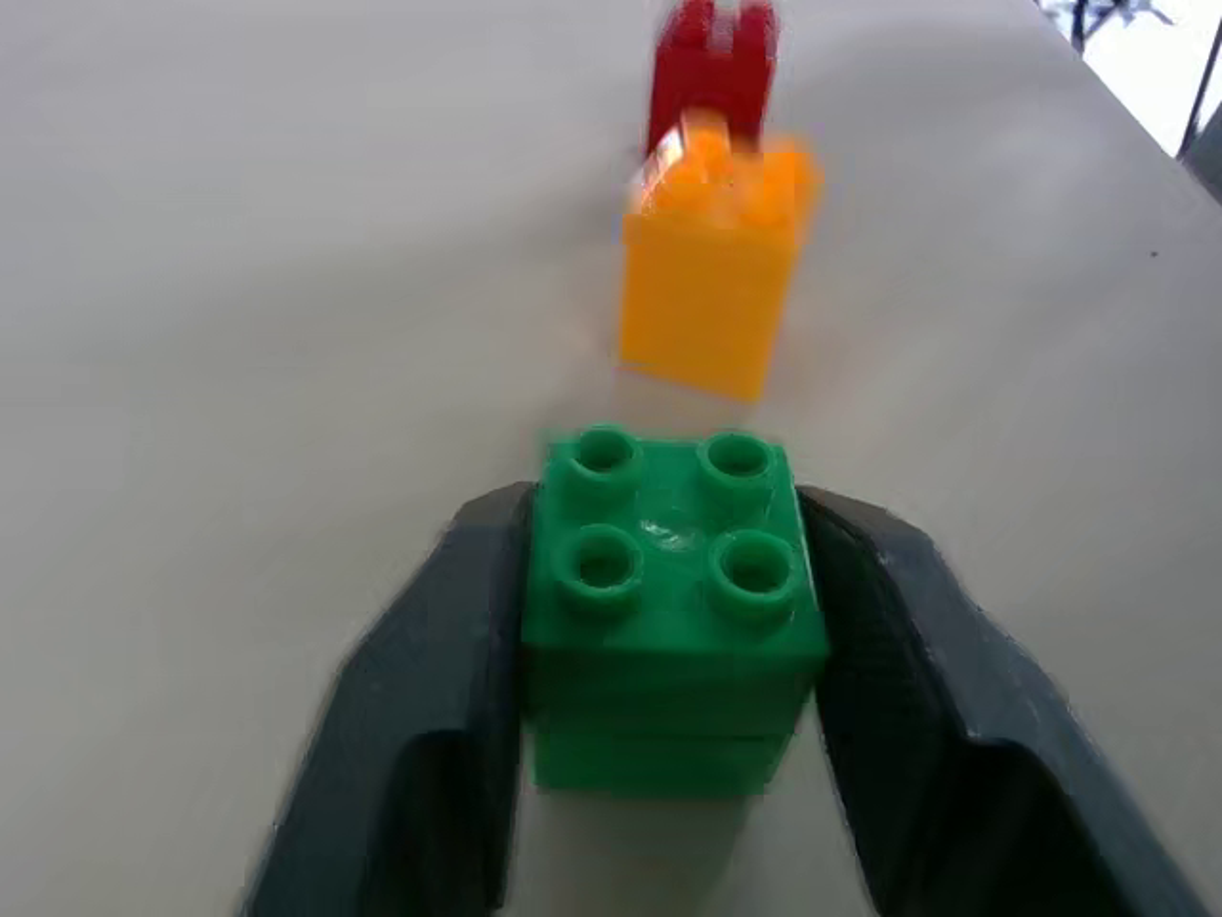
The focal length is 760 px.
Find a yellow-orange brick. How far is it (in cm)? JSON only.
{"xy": [715, 220], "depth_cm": 12.8}
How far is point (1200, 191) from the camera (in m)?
0.21
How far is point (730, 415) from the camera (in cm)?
14.5
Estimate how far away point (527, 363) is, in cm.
15.2
